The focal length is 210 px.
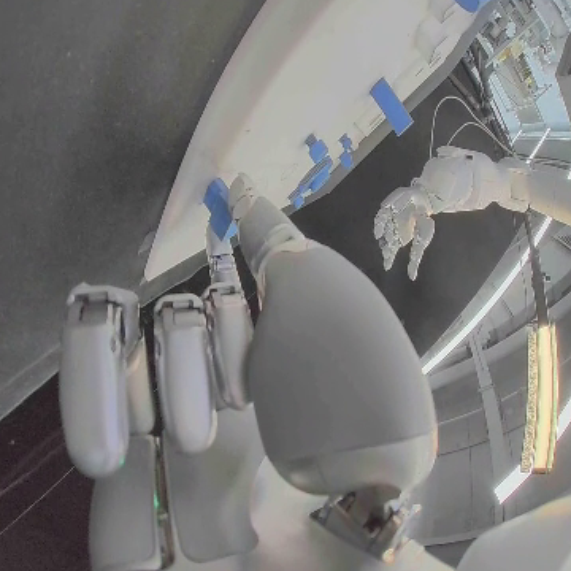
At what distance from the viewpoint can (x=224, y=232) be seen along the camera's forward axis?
118 mm

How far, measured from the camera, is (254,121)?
79 millimetres

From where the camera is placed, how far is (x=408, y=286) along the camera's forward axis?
1.143m

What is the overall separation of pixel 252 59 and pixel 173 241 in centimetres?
12.1

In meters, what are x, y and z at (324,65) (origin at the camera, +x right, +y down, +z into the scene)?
(0.018, -0.077, 0.074)

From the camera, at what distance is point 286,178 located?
232 mm

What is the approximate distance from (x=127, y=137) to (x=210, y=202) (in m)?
0.064

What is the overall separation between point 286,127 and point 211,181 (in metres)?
0.051

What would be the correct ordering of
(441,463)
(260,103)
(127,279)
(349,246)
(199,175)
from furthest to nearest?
(441,463) → (349,246) → (127,279) → (199,175) → (260,103)

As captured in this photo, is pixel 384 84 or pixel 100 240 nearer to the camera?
pixel 100 240

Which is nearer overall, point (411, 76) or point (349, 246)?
point (411, 76)

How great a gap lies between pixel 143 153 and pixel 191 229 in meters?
0.088

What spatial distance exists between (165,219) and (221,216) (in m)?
0.037

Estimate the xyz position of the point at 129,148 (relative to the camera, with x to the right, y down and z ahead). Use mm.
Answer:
(-58, -41, 60)

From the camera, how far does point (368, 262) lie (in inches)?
41.93

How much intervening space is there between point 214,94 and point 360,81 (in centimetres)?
9.9

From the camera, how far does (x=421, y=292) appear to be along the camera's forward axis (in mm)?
1161

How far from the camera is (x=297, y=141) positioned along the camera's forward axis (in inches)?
5.14

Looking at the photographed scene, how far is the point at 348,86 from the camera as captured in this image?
0.107 m

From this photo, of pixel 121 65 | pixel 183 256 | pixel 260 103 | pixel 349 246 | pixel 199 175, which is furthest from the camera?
pixel 349 246

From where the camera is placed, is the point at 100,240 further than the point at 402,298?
No

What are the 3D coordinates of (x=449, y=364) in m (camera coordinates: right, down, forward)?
(2.425, 0.947, 2.571)

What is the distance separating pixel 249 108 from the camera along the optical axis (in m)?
0.072
